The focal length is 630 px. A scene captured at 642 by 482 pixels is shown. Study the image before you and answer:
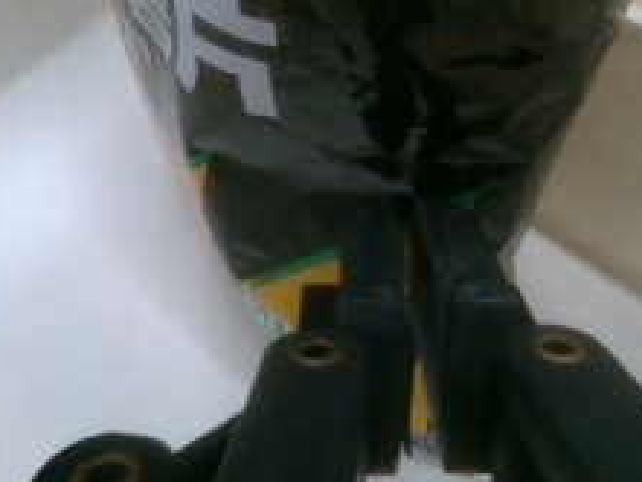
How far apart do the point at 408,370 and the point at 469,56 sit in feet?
0.126

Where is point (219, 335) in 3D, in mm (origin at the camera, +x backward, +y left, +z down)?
(-196, 31, 29)

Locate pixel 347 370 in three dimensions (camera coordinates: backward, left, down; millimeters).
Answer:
(-68, -3, 14)

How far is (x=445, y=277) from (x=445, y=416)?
0.017 m

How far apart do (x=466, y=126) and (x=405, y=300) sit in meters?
0.024

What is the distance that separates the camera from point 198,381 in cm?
18.9

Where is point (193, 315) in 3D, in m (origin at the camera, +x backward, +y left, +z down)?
(-0.200, 0.040, 0.023)

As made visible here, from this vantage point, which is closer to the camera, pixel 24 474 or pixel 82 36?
pixel 24 474

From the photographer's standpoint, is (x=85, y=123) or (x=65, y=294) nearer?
(x=65, y=294)

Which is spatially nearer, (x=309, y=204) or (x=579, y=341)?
(x=579, y=341)

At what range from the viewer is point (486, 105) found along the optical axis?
0.259 feet

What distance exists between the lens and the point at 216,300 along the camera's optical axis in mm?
201

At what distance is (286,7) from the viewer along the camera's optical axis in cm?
7.3

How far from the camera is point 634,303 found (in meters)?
0.183

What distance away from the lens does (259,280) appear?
0.131 m

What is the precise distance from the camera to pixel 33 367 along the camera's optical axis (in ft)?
0.656

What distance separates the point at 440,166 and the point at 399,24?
2.4 cm

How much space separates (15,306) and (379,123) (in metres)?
0.171

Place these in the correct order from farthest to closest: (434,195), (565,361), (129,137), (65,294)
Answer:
(129,137)
(65,294)
(434,195)
(565,361)

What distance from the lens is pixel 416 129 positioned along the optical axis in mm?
83

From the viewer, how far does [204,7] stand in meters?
0.077

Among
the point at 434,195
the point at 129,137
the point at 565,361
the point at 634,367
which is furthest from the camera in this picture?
the point at 129,137

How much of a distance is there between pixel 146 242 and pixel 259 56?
147 mm
